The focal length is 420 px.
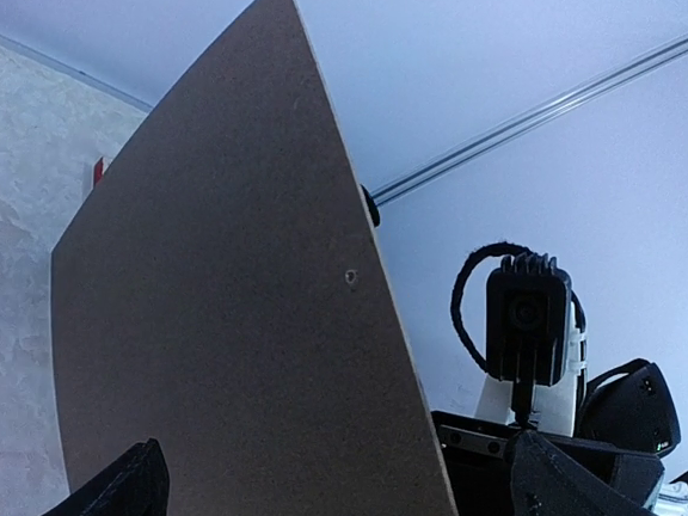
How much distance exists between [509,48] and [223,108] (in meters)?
0.605

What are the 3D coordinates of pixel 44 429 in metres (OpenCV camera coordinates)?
(-0.224, 0.129, 0.243)

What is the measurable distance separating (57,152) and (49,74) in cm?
10.9

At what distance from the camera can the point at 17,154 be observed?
11.96 inches

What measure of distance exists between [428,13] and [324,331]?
1.753 ft

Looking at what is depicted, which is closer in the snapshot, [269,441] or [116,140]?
[269,441]

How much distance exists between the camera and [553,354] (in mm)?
157

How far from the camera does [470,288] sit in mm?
806

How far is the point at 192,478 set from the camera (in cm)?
15.1

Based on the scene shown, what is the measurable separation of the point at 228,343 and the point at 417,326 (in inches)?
29.04

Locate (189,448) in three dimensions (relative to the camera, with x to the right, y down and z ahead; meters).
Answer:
(-0.064, 0.079, 0.154)

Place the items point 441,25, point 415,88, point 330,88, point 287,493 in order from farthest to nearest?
point 415,88
point 330,88
point 441,25
point 287,493

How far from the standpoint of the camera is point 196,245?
0.548ft

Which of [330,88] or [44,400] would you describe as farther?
[330,88]

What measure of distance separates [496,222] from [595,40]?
1.356ft

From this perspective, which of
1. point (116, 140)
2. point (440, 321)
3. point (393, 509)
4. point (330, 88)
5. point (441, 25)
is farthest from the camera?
point (440, 321)

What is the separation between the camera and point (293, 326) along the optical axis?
13.1cm

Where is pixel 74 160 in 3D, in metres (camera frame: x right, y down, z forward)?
(-0.275, -0.100, 0.364)

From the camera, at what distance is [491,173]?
831 millimetres

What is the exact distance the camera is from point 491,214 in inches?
32.07

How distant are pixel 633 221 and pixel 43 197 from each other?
2.899 feet

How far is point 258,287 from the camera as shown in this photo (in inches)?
5.60

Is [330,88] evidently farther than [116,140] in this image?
Yes
